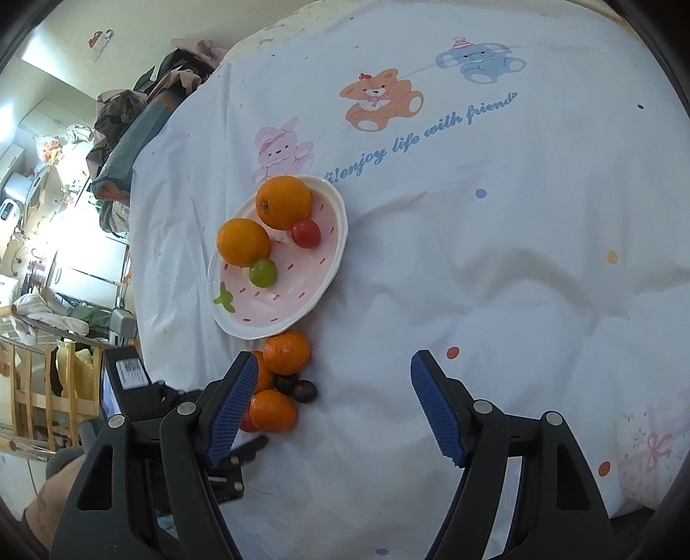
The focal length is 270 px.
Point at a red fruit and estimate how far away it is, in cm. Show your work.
Location: (305, 232)
Endpoints: (291, 236), (320, 232)
Apparent size = √((320 - 291)² + (236 - 232)²) = 29 px
True size ≈ 3.0 cm
Depth = focal length × true size / apparent size = 270 × 3.0 / 29 = 27.9 cm
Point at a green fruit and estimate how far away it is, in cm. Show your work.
Location: (262, 271)
Endpoints: (263, 258), (263, 287)
Apparent size = 287 - 258 = 29 px
True size ≈ 3.2 cm
Depth = focal length × true size / apparent size = 270 × 3.2 / 29 = 29.8 cm
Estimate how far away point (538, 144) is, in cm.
16.5
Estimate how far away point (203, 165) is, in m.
0.440
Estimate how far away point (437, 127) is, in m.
0.232
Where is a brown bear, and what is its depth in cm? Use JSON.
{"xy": [382, 98], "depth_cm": 28.0}
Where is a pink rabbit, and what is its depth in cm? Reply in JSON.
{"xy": [281, 156], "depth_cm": 34.9}
